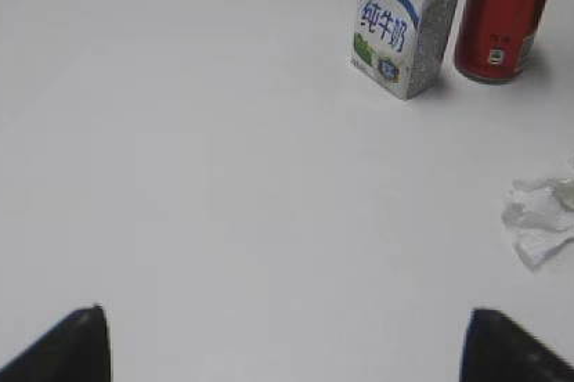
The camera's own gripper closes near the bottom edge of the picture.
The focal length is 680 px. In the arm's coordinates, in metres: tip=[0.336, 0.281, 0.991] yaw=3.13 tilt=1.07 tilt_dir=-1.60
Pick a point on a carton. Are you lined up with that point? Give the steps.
Carton: pixel (404, 11)
Spot straight below the gripper: below the image
Error right in the image ≈ 0.093 m
Error up in the image ≈ 0.351 m
Image right, in the arm's axes = (cos(yaw), sin(yaw)) = (cos(3.13), sin(3.13)) = (-1.000, 0.012)
Image up, in the arm's axes = (-sin(yaw), cos(yaw)) = (-0.012, -1.000)
Move = error right × image right + error up × image up = 0.093 × (-1.000, 0.012) + 0.351 × (-0.012, -1.000) = (-0.097, -0.350) m
Goal = tip + move = (0.336, 0.281) + (-0.097, -0.350) = (0.239, -0.069) m
Length of the move = √((-0.097)² + (-0.350)²) = 0.363 m
Lined up (within 0.02 m)? 0.363 ≥ 0.02, so no
